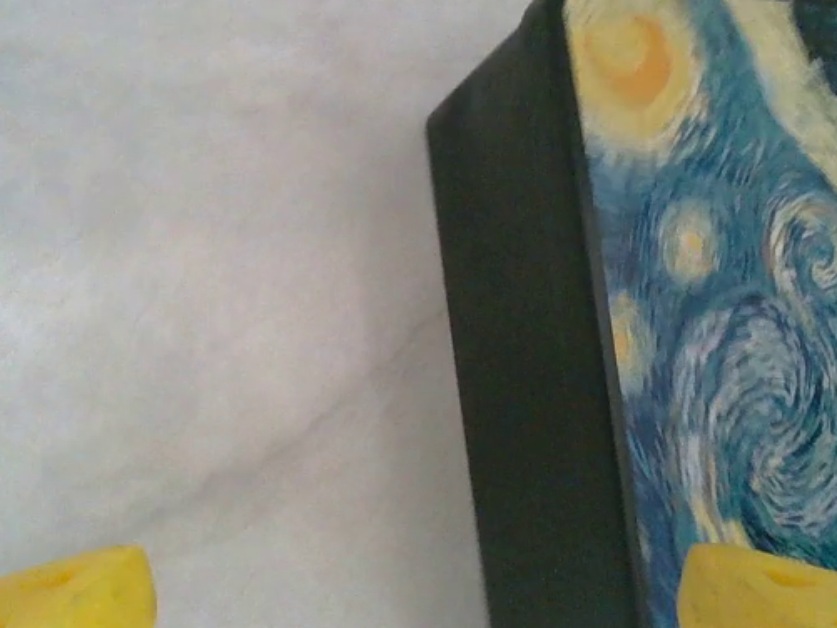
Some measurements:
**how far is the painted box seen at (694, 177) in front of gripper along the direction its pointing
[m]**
0.104 m

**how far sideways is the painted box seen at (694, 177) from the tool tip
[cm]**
7.4 cm to the right

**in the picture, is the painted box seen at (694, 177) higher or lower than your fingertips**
higher

